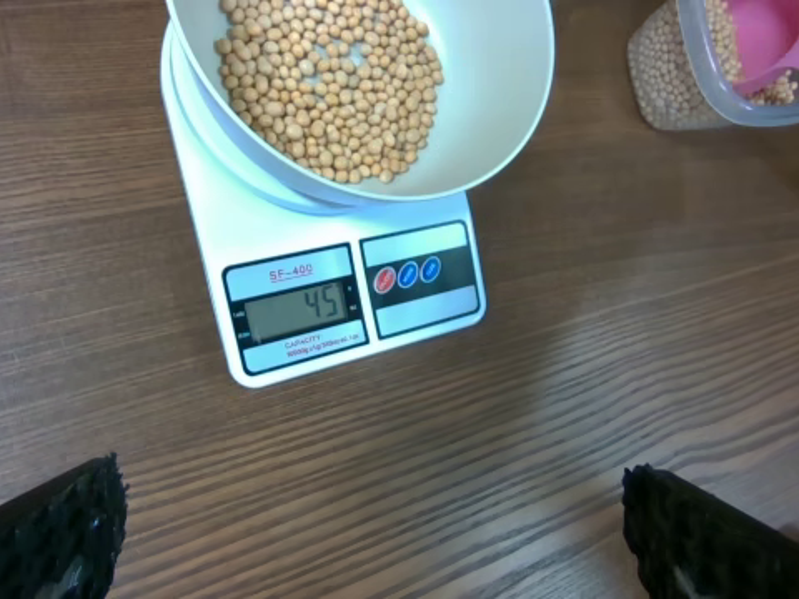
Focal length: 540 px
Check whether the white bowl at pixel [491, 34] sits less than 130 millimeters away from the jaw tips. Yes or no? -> no
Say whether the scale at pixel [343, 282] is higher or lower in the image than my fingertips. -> higher
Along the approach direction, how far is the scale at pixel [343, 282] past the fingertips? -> 7.5 inches
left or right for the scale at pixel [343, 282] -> left
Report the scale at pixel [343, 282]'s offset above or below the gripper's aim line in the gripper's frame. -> 1.8 inches down
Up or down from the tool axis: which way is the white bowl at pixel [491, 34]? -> up
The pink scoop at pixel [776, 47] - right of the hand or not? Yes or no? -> yes
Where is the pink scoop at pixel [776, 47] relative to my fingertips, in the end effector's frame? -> 10.0 inches to the right; 2.6 inches up; 12.5 inches forward
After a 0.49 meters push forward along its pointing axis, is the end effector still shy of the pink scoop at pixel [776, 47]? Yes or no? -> no
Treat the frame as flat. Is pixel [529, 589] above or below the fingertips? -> below
